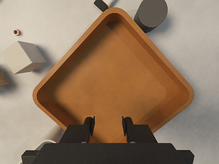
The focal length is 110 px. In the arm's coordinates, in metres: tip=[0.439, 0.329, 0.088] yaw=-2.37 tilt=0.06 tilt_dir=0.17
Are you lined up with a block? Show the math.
Block: at (22, 57)
Going straight down, the gripper lands at: (110, 96)
Error right in the image ≈ -0.132 m
Error up in the image ≈ 0.072 m
Image right, in the arm's axes = (cos(yaw), sin(yaw)) = (cos(-2.37), sin(-2.37)) = (-0.717, -0.697)
Image up, in the arm's axes = (-sin(yaw), cos(yaw)) = (0.697, -0.717)
Move = error right × image right + error up × image up = -0.132 × (-0.717, -0.697) + 0.072 × (0.697, -0.717) = (0.145, 0.040) m
Goal = tip + move = (0.439, 0.329) + (0.145, 0.040) = (0.584, 0.369) m
Distance to move = √(0.145² + 0.040²) = 0.150 m
Lined up (within 0.02 m)? 0.150 ≥ 0.02, so no
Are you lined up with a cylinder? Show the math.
Cylinder: at (151, 14)
Going straight down, the gripper lands at: (110, 96)
Error right in the image ≈ 0.056 m
Error up in the image ≈ 0.129 m
Image right, in the arm's axes = (cos(yaw), sin(yaw)) = (cos(-2.37), sin(-2.37)) = (-0.717, -0.697)
Image up, in the arm's axes = (-sin(yaw), cos(yaw)) = (0.697, -0.717)
Move = error right × image right + error up × image up = 0.056 × (-0.717, -0.697) + 0.129 × (0.697, -0.717) = (0.050, -0.132) m
Goal = tip + move = (0.439, 0.329) + (0.050, -0.132) = (0.489, 0.197) m
Distance to move = √(0.050² + (-0.132)²) = 0.141 m
Lined up (within 0.02 m)? 0.141 ≥ 0.02, so no
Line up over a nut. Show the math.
Nut: at (15, 32)
Going straight down, the gripper lands at: (110, 96)
Error right in the image ≈ -0.166 m
Error up in the image ≈ 0.116 m
Image right, in the arm's axes = (cos(yaw), sin(yaw)) = (cos(-2.37), sin(-2.37)) = (-0.717, -0.697)
Image up, in the arm's axes = (-sin(yaw), cos(yaw)) = (0.697, -0.717)
Move = error right × image right + error up × image up = -0.166 × (-0.717, -0.697) + 0.116 × (0.697, -0.717) = (0.200, 0.033) m
Goal = tip + move = (0.439, 0.329) + (0.200, 0.033) = (0.639, 0.362) m
Distance to move = √(0.200² + 0.033²) = 0.203 m
Lined up before moving (within 0.02 m)? 0.203 ≥ 0.02, so no
